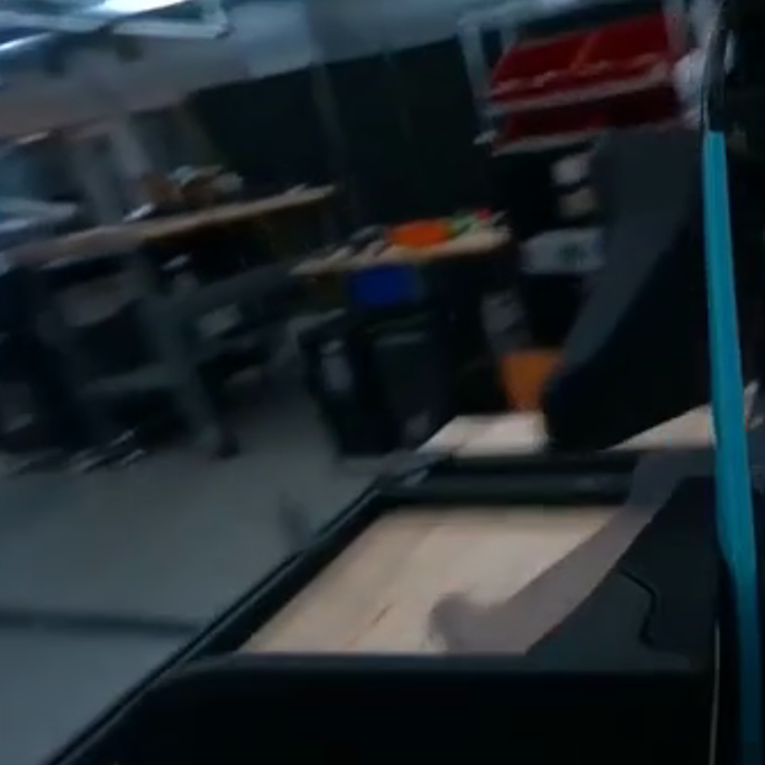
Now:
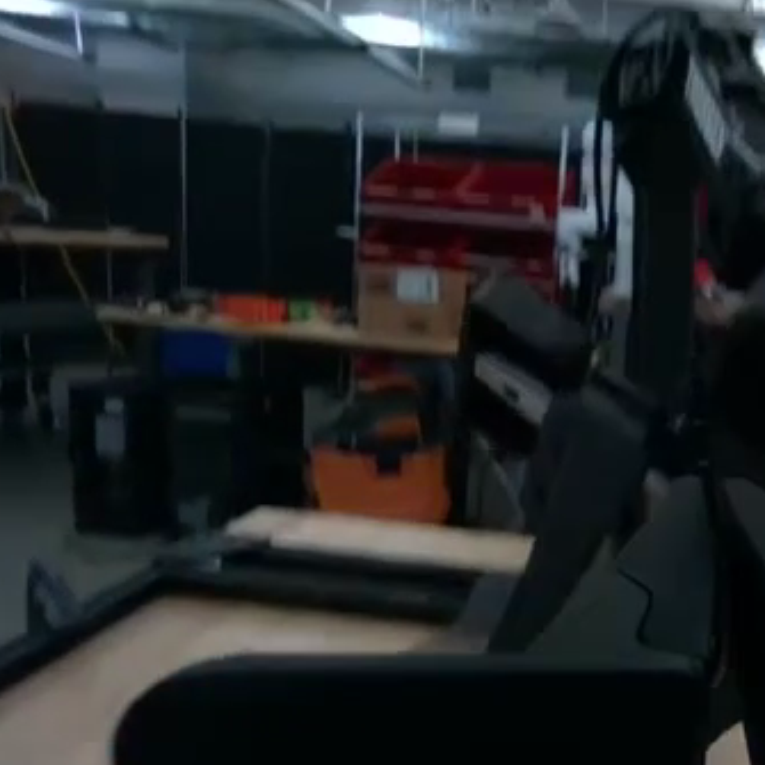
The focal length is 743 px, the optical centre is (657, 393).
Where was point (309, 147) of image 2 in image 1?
[430, 61]
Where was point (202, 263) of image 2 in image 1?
[371, 201]
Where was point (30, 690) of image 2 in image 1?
[300, 605]
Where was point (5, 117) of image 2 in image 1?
[183, 110]
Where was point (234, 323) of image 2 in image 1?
[405, 251]
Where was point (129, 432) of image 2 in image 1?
[352, 366]
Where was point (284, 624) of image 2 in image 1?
[486, 524]
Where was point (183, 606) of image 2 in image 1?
[406, 517]
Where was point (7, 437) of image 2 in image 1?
[267, 387]
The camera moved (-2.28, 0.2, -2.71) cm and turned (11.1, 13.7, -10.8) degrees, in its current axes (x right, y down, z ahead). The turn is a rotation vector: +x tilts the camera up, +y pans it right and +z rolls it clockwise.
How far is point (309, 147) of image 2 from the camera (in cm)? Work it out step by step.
Same point in image 1: (430, 61)
Lens distortion: small
Corrected for the turn = (430, 61) rotated by (-11.1, -13.7, 10.8) degrees = (300, 146)
Parallax in x = 300 - 309 = -9 px, too small to triangulate
Estimated depth ≈ 375.7 cm
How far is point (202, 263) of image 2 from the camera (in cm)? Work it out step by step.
Same point in image 1: (371, 201)
Lens distortion: small
Corrected for the turn = (371, 201) rotated by (-11.1, -13.7, 10.8) degrees = (193, 263)
Parallax in x = 193 - 202 = -9 px, too small to triangulate
Estimated depth ≈ 363.3 cm
